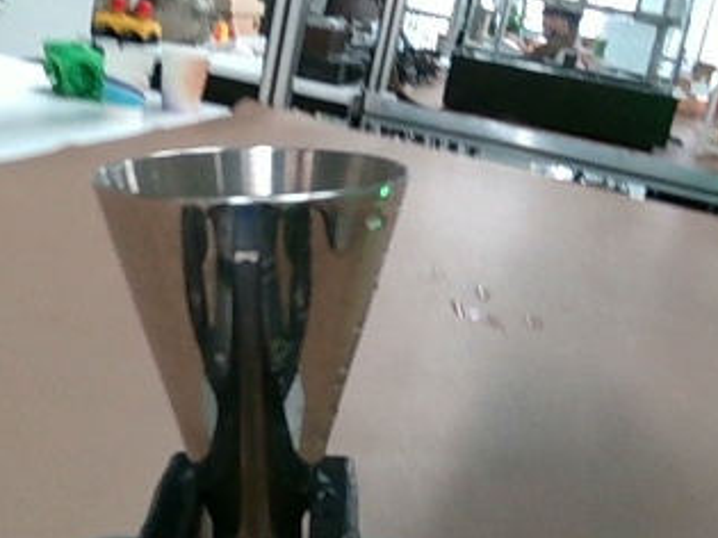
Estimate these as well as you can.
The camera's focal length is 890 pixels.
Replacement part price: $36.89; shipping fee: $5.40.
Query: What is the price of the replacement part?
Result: $36.89
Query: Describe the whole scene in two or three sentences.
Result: A shiny metal object, wide at the top and narrowing downward, stands in front of the camera between dark gripper fingers, above a brown surface with a few small shiny bits on it. Behind it on the left is a white surface with a bright green item and some cups. The background is a blurry indoor workspace with metal framing, a long dark box and a person.
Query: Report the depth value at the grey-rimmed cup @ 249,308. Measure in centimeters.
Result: 11.6
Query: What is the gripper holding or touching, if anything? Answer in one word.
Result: Cup
